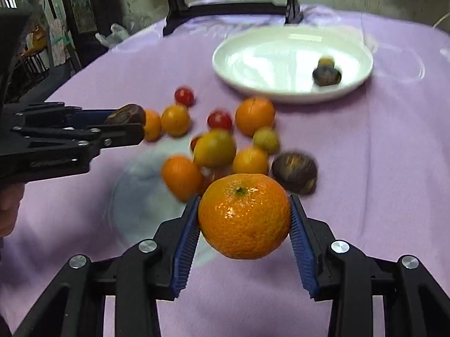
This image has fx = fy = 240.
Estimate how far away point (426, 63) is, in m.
0.343
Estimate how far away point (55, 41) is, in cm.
139.7
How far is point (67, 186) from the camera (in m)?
0.252
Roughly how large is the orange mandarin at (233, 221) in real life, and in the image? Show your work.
Real size ≈ 4.2 cm
Endpoints: (204, 237), (287, 194)
Size in pixels = √((287 - 204)² + (237 - 194)²) = 93 px
